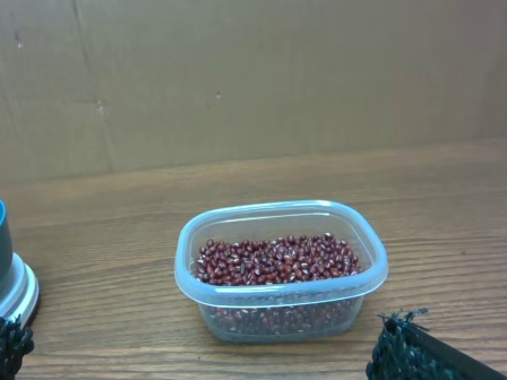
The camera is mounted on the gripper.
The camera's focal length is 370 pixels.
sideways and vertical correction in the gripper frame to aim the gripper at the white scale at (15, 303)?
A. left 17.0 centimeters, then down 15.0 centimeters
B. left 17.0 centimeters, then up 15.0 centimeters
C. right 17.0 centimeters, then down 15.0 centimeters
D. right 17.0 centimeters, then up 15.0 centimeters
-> A
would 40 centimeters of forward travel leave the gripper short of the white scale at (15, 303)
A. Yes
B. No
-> B
